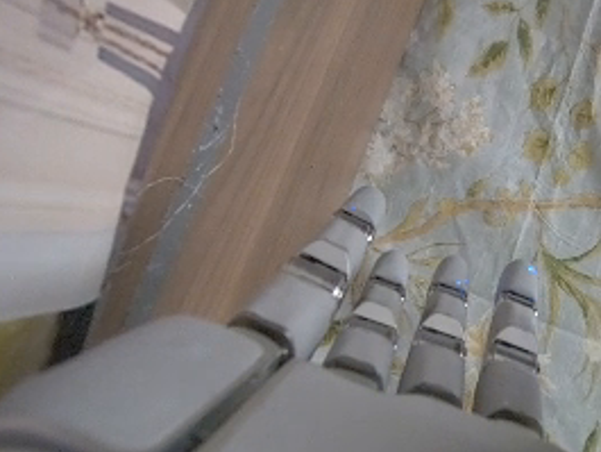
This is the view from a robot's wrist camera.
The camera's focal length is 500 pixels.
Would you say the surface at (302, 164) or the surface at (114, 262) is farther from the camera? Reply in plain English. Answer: Of the surface at (302, 164) and the surface at (114, 262), the more distant from the viewpoint is the surface at (302, 164).
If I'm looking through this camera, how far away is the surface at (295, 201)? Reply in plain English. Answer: In this image, the depth of the surface at (295, 201) is roughly 37.5 cm.
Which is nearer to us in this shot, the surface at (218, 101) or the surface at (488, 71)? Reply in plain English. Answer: Of the surface at (218, 101) and the surface at (488, 71), the shallower in depth is the surface at (218, 101).
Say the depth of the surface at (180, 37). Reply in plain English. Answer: As far as I can tell, the surface at (180, 37) is 19.1 cm from the camera.
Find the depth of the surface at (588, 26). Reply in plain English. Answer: As far as I can tell, the surface at (588, 26) is 45.4 cm from the camera.
